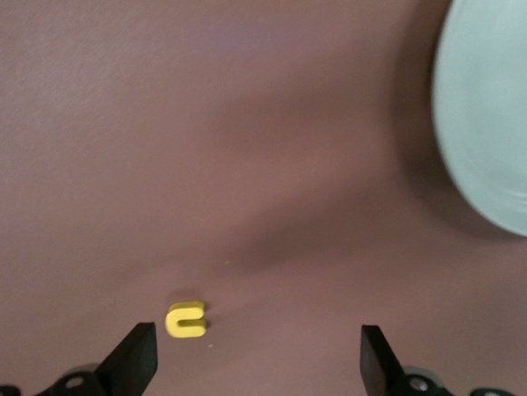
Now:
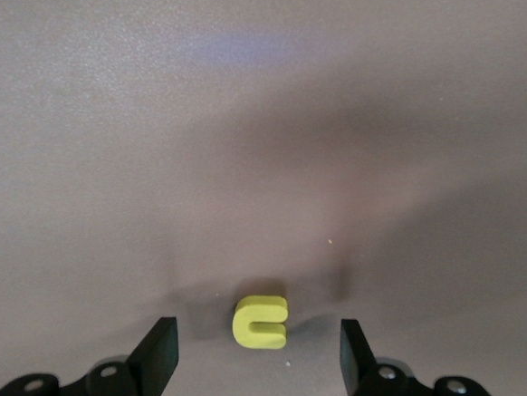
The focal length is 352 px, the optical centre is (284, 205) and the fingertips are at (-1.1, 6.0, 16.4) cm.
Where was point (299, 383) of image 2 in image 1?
[221, 356]
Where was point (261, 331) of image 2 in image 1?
[186, 326]
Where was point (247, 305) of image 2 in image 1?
[175, 309]
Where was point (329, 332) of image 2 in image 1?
[238, 321]
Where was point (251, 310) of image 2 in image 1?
[178, 312]
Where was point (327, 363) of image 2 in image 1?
[241, 342]
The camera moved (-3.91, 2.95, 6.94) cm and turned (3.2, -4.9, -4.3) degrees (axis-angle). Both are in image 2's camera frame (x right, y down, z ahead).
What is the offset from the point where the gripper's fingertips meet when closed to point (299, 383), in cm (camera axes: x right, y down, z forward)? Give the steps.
Match in image 1: (221, 356)
Lens distortion: small
With the camera's turn undone = (221, 356) rotated by (-3.2, 4.9, 4.3) degrees = (238, 374)
Disparity in x = 238 - 299 = -61 px
Pixels from centre = 238 - 284 = -46 px
Depth = (focal length × move right - pixels from centre × move ahead) / disparity = (352 × (-3.91) - (-46) × 6.94) / (-61) = (-1376.32 - (-319.24)) / (-61) = -1057.08 / (-61) = 17.3 cm
Right of the camera = (x - centre x) × depth / focal length = (299 - 284) × 17.3 / 352 = 0.7 cm
Down from the camera = (y - centre y) × depth / focal length = (383 - 205) × 17.3 / 352 = 8.7 cm
From the fingertips = (right, down, depth) - fingertips = (0.7, 8.7, 17.3) - (-1.1, 6.0, 16.4) = (1.8, 2.7, 0.9) cm
Is that point where the fingertips would close? no
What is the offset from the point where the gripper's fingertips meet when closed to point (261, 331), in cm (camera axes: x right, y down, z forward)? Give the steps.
Match in image 1: (186, 326)
Lens distortion: small
With the camera's turn undone = (186, 326) rotated by (-3.2, 4.9, 4.3) degrees = (207, 339)
Disparity in x = 207 - 261 = -54 px
Pixels from centre = 207 - 284 = -77 px
Depth = (focal length × move right - pixels from centre × move ahead) / disparity = (352 × (-3.91) - (-77) × 6.94) / (-54) = (-1376.32 - (-534.38)) / (-54) = -841.94 / (-54) = 15.6 cm
Right of the camera = (x - centre x) × depth / focal length = (261 - 284) × 15.6 / 352 = -1.0 cm
Down from the camera = (y - centre y) × depth / focal length = (331 - 205) × 15.6 / 352 = 5.6 cm
From the fingertips = (right, down, depth) - fingertips = (-1.0, 5.6, 15.6) - (-1.1, 6.0, 16.4) = (0.1, -0.4, -0.8) cm
Is that point where the fingertips would close? yes
